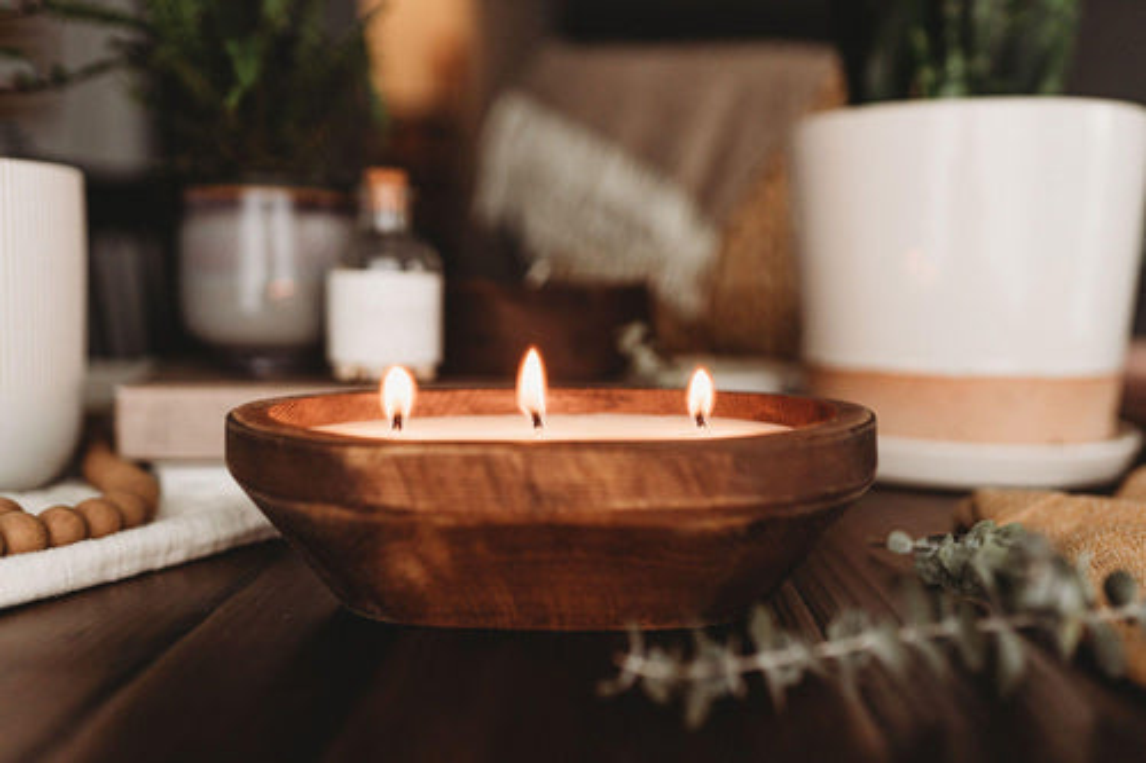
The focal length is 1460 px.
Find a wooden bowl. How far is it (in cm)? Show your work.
Location: (553, 509)
Opposite edges: (250, 496), (851, 500)
Size in the image = √((851 − 250)² + (500 − 496)²) = 601 px
Real size ≈ 20.8 cm
Depth = focal length × real size ÷ size in the image = 1460 × 20.8 ÷ 601 = 50.5 cm
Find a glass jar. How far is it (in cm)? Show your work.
Location: (386, 289)
Opposite edges: (377, 379), (388, 168)
Size in the image = √((388 − 377)² + (379 − 168)²) = 211 px
Real size ≈ 12.1 cm
Depth = focal length × real size ÷ size in the image = 1460 × 12.1 ÷ 211 = 83.7 cm
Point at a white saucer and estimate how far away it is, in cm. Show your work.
Location: (1007, 463)
Opposite edges: (881, 466), (1133, 459)
Size in the image = √((1133 − 881)² + (466 − 459)²) = 252 px
Real size ≈ 13.9 cm
Depth = focal length × real size ÷ size in the image = 1460 × 13.9 ÷ 252 = 80.5 cm
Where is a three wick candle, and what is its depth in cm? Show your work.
Location: (539, 418)
Opposite edges: (315, 427), (787, 427)
Size in the image = 787 − 315 = 472 px
Real size ≈ 19.5 cm
Depth = focal length × real size ÷ size in the image = 1460 × 19.5 ÷ 472 = 60.3 cm
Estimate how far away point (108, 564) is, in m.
0.607
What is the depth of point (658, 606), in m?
0.532
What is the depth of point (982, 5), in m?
0.834
